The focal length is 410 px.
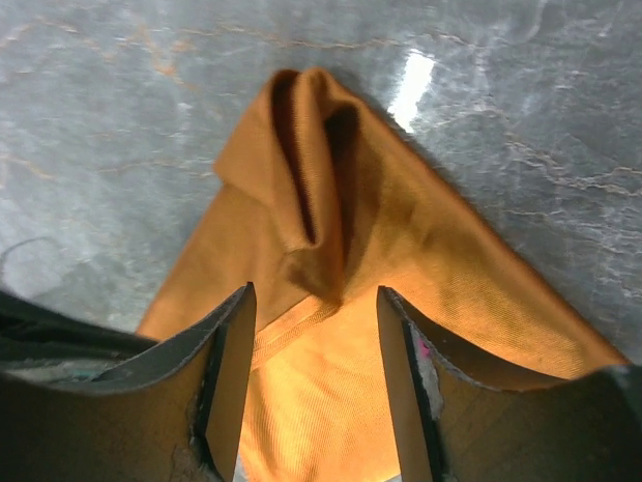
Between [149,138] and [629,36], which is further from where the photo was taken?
[149,138]

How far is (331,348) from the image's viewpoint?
0.203 m

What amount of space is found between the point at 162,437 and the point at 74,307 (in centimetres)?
37.2

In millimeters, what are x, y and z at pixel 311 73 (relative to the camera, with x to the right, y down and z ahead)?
(-4, -62, 148)

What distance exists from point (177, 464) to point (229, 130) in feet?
0.520

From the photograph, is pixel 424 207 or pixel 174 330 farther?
pixel 174 330

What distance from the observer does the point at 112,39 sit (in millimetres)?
218

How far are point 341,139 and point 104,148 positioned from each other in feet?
0.585

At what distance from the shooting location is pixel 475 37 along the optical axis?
128mm

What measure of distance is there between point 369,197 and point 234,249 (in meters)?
0.077

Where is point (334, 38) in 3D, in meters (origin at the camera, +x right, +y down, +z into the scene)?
(0.005, -0.076, 0.152)

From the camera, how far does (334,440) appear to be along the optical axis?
0.721ft

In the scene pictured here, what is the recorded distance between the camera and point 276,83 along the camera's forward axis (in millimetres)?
151

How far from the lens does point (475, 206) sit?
0.480 feet

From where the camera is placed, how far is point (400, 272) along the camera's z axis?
166mm

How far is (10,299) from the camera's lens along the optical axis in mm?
169

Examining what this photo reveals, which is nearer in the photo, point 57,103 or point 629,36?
point 629,36
